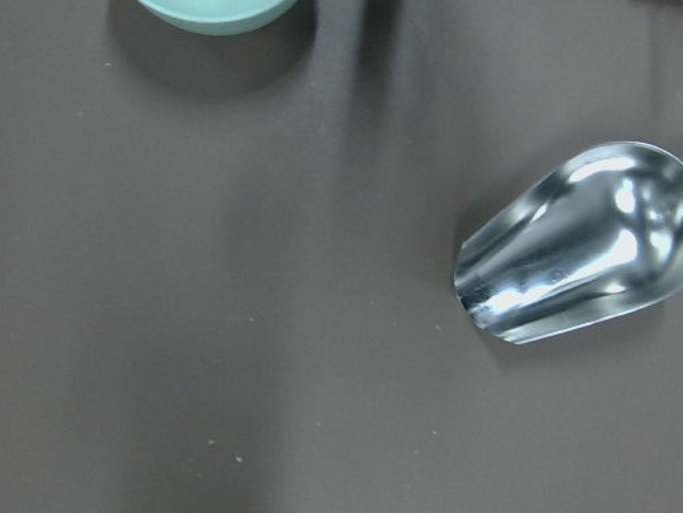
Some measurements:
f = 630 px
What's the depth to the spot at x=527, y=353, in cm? 39.3 centimeters
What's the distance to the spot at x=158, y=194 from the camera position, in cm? 39.8 centimeters
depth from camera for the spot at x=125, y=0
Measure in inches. 16.3 inches
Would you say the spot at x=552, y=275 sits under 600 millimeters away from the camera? Yep
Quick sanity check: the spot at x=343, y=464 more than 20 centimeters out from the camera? Yep
